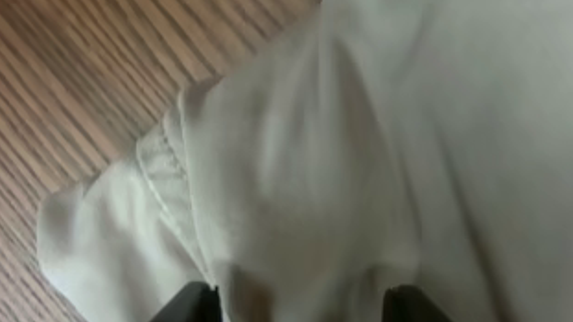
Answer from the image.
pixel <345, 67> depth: 14.5 cm
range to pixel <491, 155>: 14.4 cm
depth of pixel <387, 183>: 14.7 cm
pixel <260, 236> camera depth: 15.0 cm
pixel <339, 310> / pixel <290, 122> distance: 4.9 cm
